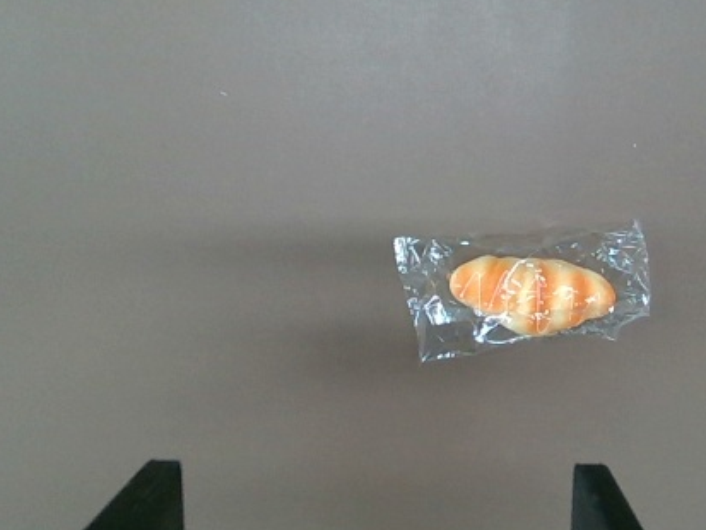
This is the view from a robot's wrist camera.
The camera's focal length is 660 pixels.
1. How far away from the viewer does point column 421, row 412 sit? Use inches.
22.9 inches.
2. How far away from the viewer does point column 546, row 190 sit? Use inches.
20.7 inches.
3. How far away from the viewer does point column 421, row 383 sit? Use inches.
22.7 inches.
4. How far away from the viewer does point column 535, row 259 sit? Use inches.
20.6 inches.
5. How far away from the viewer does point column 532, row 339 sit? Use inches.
21.9 inches.
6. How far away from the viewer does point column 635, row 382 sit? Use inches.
21.8 inches.
